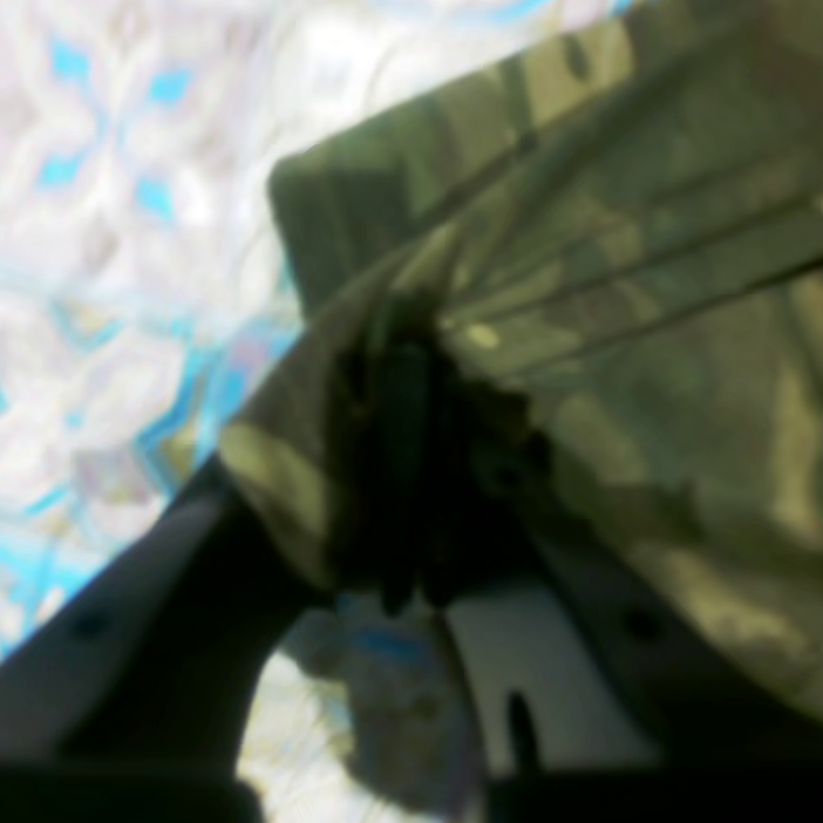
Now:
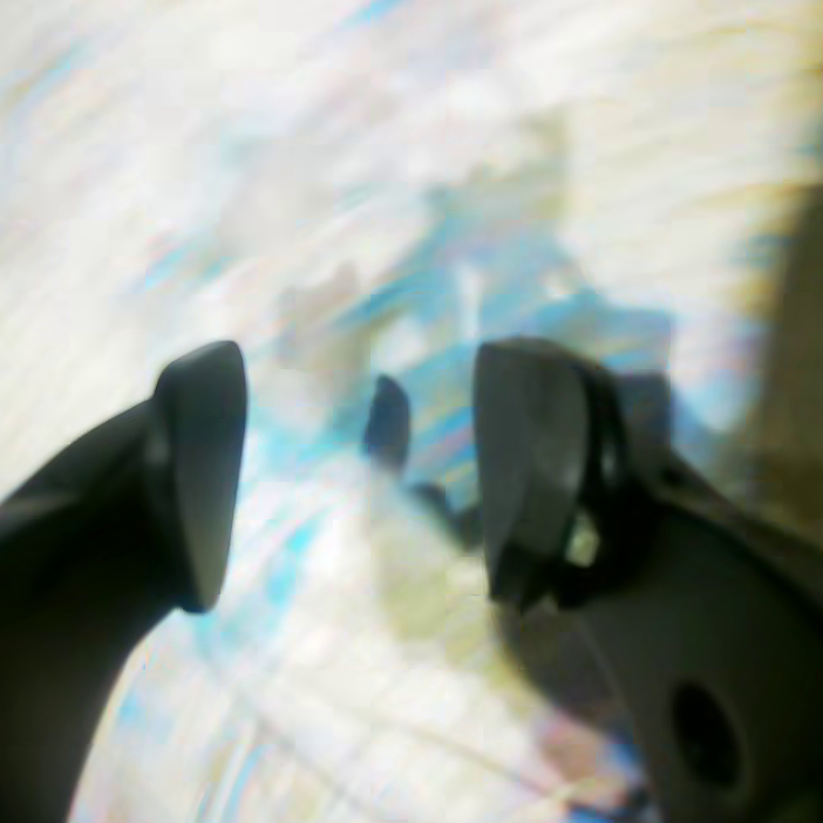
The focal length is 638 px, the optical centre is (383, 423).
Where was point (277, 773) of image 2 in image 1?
out of view
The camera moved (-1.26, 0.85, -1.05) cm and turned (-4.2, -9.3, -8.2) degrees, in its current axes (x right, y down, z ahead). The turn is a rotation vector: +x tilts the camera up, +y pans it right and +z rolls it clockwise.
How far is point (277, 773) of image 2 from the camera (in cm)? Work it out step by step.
Match in image 1: out of view, so can't triangulate
Estimated depth ≈ 25.4 cm
